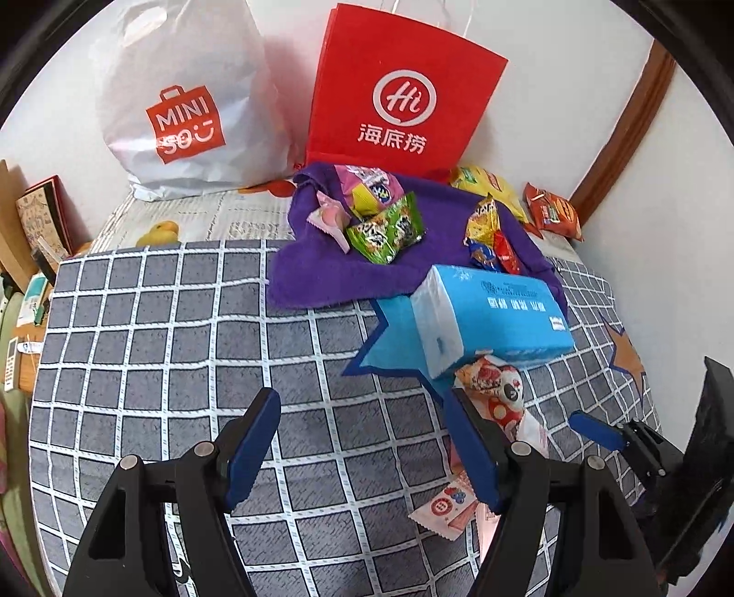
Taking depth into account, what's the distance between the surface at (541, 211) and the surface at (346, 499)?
24.8 inches

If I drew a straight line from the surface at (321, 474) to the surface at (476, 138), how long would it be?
22.8 inches

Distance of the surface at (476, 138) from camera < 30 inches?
Yes

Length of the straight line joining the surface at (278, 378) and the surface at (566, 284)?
18.3 inches

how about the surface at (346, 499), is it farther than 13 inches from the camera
No

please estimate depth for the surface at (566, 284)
15.3 inches

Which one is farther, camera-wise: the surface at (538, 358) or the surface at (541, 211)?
The surface at (541, 211)

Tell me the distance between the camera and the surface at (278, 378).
8.0 inches

